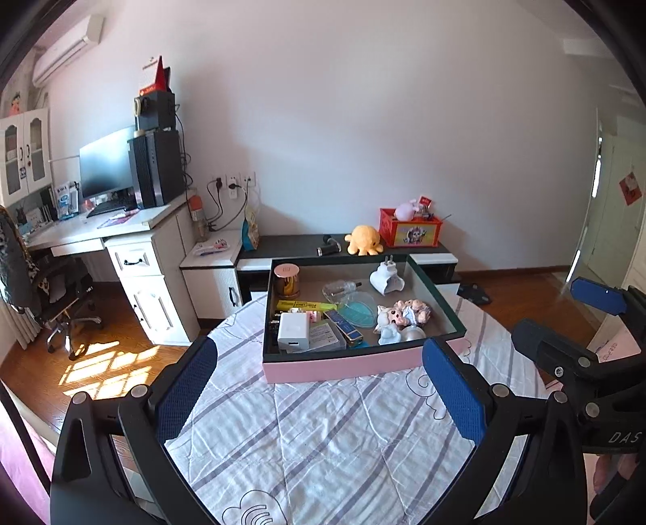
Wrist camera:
**Could you tell me how far apart the spot at column 369, row 180 and the spot at column 500, row 275 really are?**
My estimate is 153 centimeters.

**What is the depth value of the spot at column 474, row 195?**
It's 144 centimeters away.

**What depth does the camera see the spot at column 500, row 275 at?**
The spot at column 500, row 275 sits about 181 centimeters away.

**For this image, determine the depth of the spot at column 372, row 391.**
Roughly 29 centimeters.

**I want to know how far the spot at column 205, row 144 is from the camera.**
117 centimeters from the camera.

